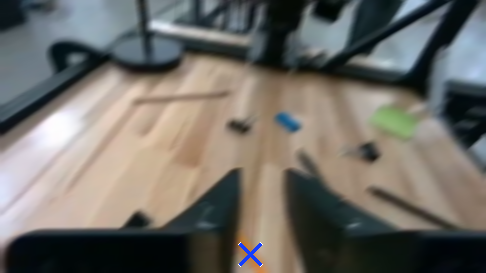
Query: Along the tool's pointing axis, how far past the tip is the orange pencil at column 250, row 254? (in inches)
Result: 4.1 inches
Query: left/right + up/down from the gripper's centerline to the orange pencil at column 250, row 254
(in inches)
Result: left 0.2 inches and down 5.8 inches
